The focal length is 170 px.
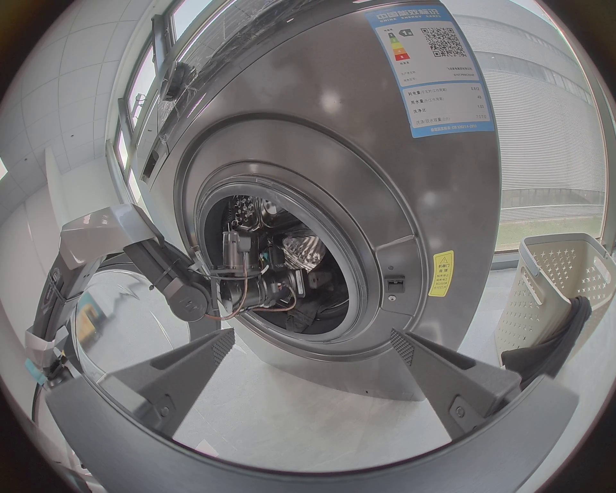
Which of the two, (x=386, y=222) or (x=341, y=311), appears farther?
(x=341, y=311)

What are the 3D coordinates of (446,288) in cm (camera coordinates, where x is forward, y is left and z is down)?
(13.4, -13.7, 4.2)

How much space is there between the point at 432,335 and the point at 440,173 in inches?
7.73

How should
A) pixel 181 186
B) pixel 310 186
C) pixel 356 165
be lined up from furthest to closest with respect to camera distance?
pixel 181 186
pixel 310 186
pixel 356 165

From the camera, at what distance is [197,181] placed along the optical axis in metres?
0.218

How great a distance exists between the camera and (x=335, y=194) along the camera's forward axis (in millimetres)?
148

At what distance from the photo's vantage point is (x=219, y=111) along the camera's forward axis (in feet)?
0.443

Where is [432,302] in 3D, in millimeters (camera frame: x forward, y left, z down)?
(149, -133, 61)

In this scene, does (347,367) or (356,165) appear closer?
(356,165)

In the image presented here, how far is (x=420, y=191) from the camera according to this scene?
4.29 inches

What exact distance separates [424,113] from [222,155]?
0.209 meters

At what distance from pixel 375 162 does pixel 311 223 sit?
0.084 meters

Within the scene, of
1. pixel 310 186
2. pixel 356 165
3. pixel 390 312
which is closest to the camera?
pixel 356 165

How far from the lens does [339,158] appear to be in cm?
12.5

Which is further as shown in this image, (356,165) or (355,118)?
(356,165)

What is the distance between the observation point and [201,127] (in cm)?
15.4

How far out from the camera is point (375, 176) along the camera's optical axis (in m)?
0.119

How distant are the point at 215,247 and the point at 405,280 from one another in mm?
343

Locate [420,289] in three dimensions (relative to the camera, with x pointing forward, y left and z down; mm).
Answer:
(151, -116, 45)

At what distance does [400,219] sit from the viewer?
12.9 cm

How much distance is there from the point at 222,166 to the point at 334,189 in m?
0.146

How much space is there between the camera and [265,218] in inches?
23.64

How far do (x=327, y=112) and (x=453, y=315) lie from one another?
23.9cm
